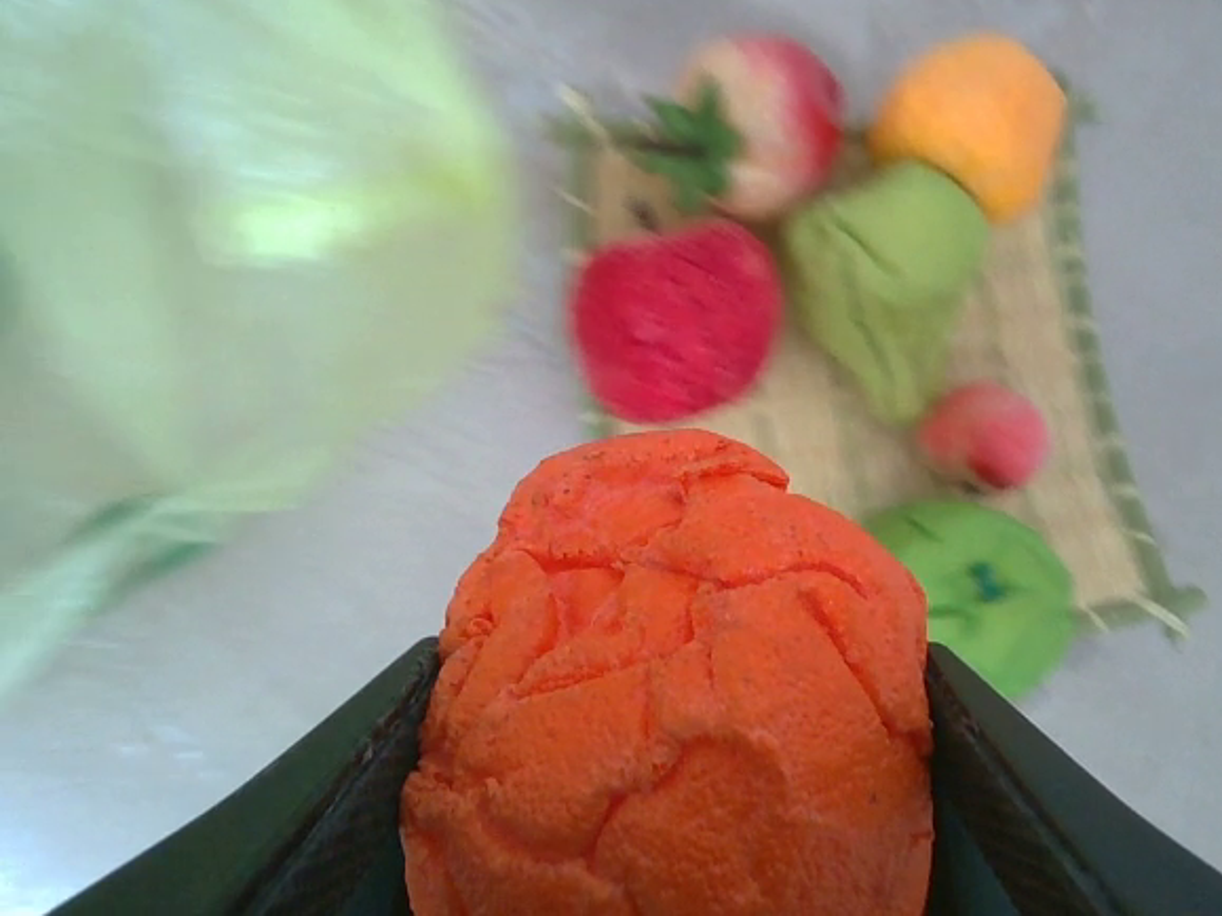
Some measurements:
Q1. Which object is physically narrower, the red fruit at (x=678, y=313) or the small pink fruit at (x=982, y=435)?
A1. The small pink fruit.

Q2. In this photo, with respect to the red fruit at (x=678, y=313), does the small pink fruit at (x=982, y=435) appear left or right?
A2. Right.

